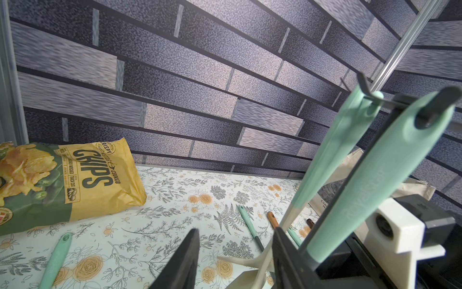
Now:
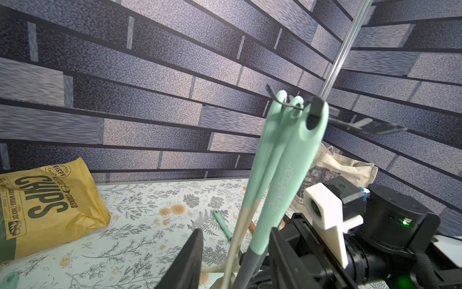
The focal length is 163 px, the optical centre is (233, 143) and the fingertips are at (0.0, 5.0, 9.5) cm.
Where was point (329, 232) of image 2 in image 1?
[395, 257]
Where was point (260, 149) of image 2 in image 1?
[326, 147]
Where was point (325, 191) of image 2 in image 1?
[400, 208]
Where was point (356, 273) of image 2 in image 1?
out of view
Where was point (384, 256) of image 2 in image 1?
out of view
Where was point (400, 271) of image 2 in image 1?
out of view
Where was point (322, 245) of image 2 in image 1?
[378, 268]
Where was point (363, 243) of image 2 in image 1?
[427, 277]
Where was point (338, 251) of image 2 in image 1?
[403, 279]
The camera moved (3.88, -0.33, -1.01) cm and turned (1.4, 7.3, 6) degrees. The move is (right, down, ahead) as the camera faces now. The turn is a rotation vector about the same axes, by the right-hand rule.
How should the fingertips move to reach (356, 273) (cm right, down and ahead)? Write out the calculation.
Same point in image 1: out of view, so can't triangulate
Depth ≈ 18.8 cm
Right of the camera ≈ 14.3 cm
Down from the camera ≈ 14.1 cm
Offset = (right, down, depth) - fingertips = (14.3, 14.1, 18.8) - (0.0, 5.0, 9.5) = (14.3, 9.1, 9.3) cm
Between the fingers? no
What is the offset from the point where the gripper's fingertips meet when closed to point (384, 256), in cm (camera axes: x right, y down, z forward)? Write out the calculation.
Same point in image 1: out of view, so can't triangulate
Depth ≈ 20.9 cm
Right of the camera ≈ 19.5 cm
Down from the camera ≈ 13.7 cm
Offset = (right, down, depth) - fingertips = (19.5, 13.7, 20.9) - (0.0, 5.0, 9.5) = (19.5, 8.7, 11.4) cm
Between the fingers? no
